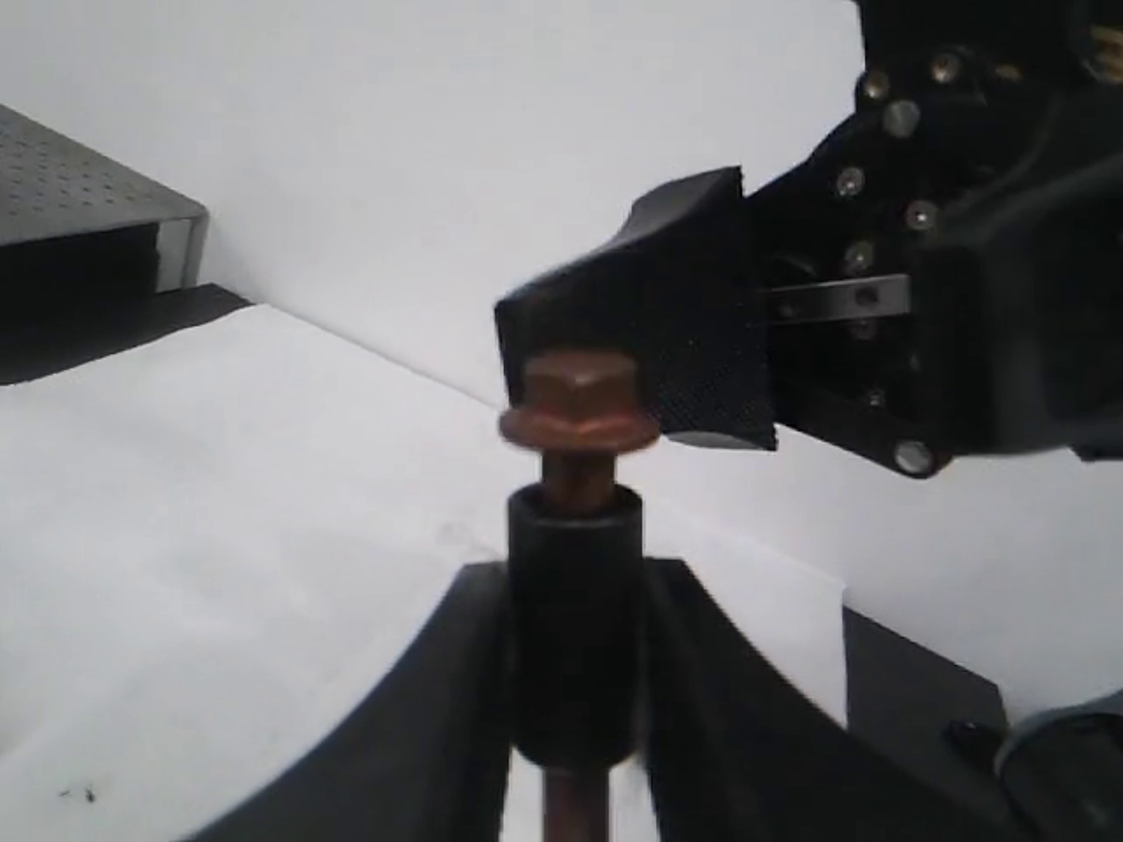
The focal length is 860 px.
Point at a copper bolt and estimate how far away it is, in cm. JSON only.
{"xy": [583, 420], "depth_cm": 10.3}
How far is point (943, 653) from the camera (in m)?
0.72
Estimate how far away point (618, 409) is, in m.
0.11
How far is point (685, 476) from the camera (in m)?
0.74
